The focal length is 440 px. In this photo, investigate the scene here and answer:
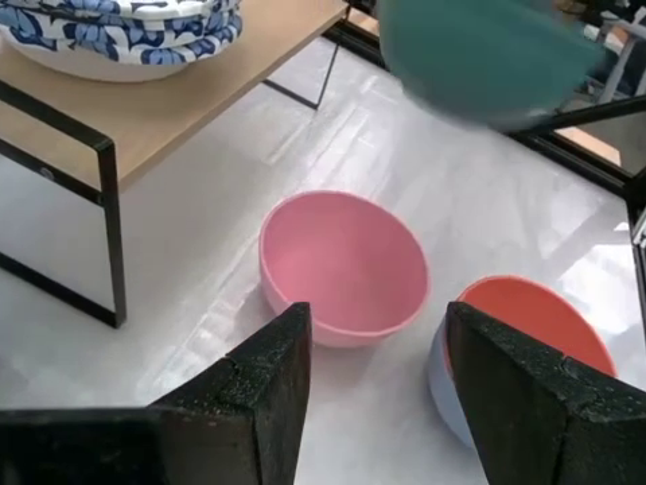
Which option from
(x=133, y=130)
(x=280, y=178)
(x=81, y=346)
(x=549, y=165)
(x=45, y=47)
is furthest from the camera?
(x=549, y=165)

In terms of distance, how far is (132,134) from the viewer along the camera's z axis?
0.268m

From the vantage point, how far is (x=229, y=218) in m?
0.441

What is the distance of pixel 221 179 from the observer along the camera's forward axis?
0.471 meters

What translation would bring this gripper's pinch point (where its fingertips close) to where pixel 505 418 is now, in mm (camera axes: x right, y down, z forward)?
(18, 11, -34)

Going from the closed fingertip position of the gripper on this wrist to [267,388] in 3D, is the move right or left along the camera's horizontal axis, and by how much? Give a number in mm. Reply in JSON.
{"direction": "left", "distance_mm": 23}

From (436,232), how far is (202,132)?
0.986ft

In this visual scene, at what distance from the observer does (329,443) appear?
0.330 metres

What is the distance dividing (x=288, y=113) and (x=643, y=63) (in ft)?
7.230

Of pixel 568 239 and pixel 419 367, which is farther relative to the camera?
pixel 568 239

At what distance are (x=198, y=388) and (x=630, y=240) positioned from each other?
0.777 meters

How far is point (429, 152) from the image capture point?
2.084 ft

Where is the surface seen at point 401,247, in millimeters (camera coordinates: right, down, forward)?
(69, 4, 379)

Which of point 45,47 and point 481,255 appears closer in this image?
point 45,47

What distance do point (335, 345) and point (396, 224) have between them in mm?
118

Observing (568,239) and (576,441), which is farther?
(568,239)

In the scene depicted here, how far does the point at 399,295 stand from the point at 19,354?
0.281 metres

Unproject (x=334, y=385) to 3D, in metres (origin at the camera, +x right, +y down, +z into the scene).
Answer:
(0.010, 0.120, 0.363)

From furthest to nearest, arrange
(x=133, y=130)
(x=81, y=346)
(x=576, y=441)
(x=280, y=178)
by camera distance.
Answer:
(x=280, y=178) → (x=81, y=346) → (x=133, y=130) → (x=576, y=441)

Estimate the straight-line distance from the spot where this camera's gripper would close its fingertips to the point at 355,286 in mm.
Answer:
287

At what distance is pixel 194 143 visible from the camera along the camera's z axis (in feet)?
1.620

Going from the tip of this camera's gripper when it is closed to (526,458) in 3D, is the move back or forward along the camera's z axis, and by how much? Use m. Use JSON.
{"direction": "back", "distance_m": 0.041}

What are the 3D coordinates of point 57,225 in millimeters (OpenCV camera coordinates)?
(-224, -14, 375)

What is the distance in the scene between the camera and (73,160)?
0.782 ft

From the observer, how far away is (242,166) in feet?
1.623

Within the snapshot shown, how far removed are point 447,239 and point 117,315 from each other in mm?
368

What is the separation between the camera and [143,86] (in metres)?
0.298
